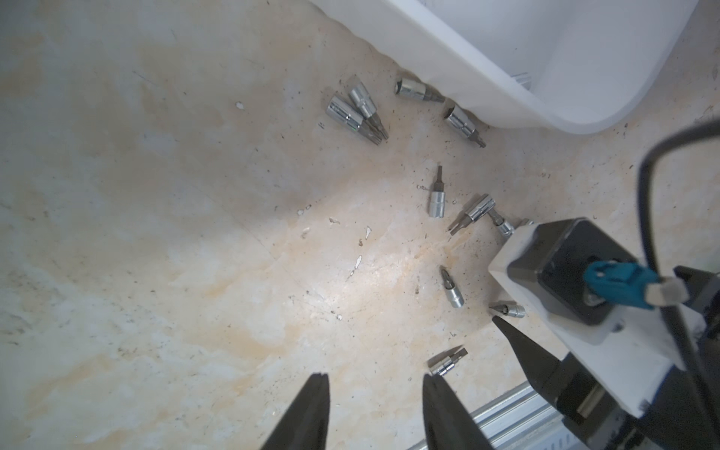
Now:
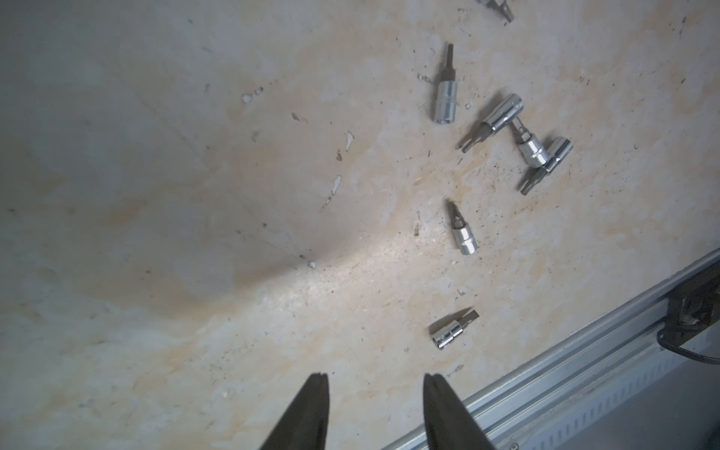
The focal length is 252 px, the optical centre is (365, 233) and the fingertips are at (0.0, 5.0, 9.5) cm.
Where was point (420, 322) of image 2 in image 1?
[421, 357]
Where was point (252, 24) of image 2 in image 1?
[306, 168]
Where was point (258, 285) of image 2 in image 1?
[301, 333]
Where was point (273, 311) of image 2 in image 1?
[310, 351]
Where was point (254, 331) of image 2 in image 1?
[296, 366]
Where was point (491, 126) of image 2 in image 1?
[470, 217]
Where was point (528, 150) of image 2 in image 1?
[501, 229]
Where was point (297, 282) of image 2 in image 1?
[328, 330]
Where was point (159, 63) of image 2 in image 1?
[248, 196]
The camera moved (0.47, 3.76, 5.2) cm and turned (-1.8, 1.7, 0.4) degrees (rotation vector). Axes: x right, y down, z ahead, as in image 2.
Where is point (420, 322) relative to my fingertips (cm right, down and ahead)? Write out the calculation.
Same point in image 1: (421, 357)
Lens distortion: small, but non-square pixels can throw off triangulation
Depth ≈ 17.2 cm
Right of the camera ≈ 3.8 cm
Down from the camera ≈ 5.7 cm
From the fingertips = (right, down, depth) - fingertips = (3.8, 5.7, 17.2) - (0.0, 5.0, 9.5) = (3.8, 0.7, 7.7) cm
Between the fingers? no
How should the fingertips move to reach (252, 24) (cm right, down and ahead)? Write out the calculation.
Same point in image 1: (306, 168)
Lens distortion: small
Corrected for the turn = (306, 168) rotated by (1.8, -1.7, -0.4) degrees = (297, 159)
Parallax in y = 159 - 24 = 135 px
Pixels from centre = 159 - 233 = -74 px
Depth = (focal length · move down - pixels from centre · move ahead) / parallax = (252 · 3.76 - (-74) · 5.2) / 135 = (947.52 - (-384.8)) / 135 = 1332.32 / 135 = 9.9 cm
Right of the camera ≈ -4.4 cm
Down from the camera ≈ -7.7 cm
From the fingertips = (right, down, depth) - fingertips = (-4.4, -7.7, 9.9) - (0.0, 5.0, 9.5) = (-4.4, -12.7, 0.4) cm
Between the fingers? no
